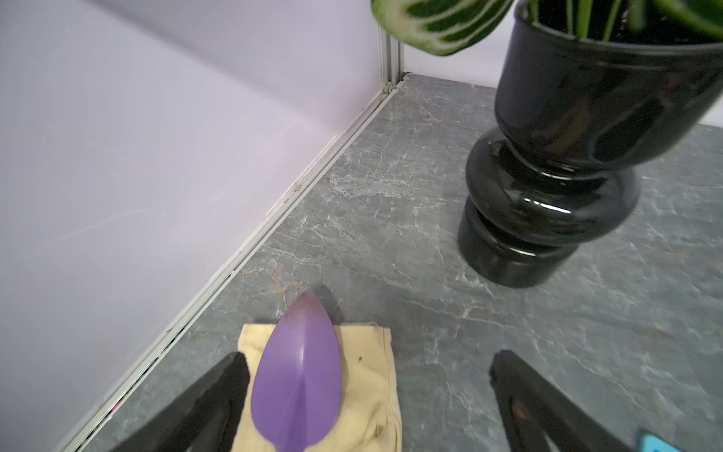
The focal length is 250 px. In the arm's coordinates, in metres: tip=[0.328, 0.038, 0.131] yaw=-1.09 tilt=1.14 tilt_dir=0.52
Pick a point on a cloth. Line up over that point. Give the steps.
Cloth: pixel (367, 427)
Where the gripper would land: (376, 399)
Offset right in the image ≈ -0.008 m
Offset up in the image ≈ -0.015 m
Image right, in the arm's axes = (cos(yaw), sin(yaw)) = (cos(-1.09), sin(-1.09)) = (0.462, -0.887)
Image up, in the arm's axes = (-sin(yaw), cos(yaw)) = (0.887, 0.462)
Move = offset right × image right + offset up × image up = -0.008 × (0.462, -0.887) + (-0.015) × (0.887, 0.462) = (-0.017, 0.000) m
New position = tip + move = (0.328, 0.038) + (-0.017, 0.000) = (0.311, 0.038) m
Length of the move = √((-0.017)² + 0.000²) = 0.017 m
Lined up before moving (within 0.02 m)? 0.017 < 0.02, so yes
